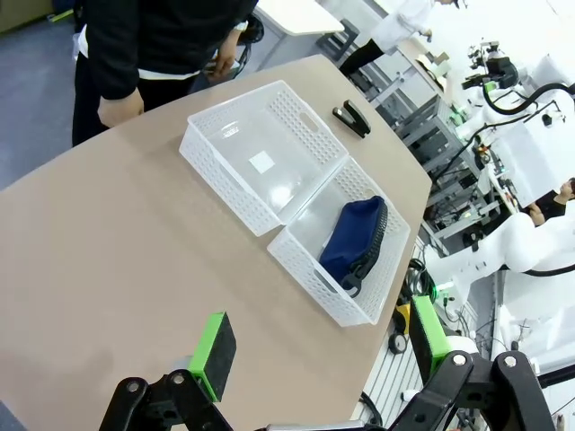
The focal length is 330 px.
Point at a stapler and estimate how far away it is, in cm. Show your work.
Position in the image: (350, 116)
Opposite edges: (343, 109), (367, 133)
Size in pixels = √((367 − 343)² + (133 − 109)²) = 34 px
Physical size ≈ 9.7 cm
Distance from the camera = focal length × physical size / size in pixels = 330 × 9.7 / 34 = 94.1 cm
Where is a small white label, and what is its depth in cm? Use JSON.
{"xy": [262, 162], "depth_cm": 60.5}
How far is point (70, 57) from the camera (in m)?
1.423
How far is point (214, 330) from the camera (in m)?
0.121
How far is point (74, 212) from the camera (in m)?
0.358
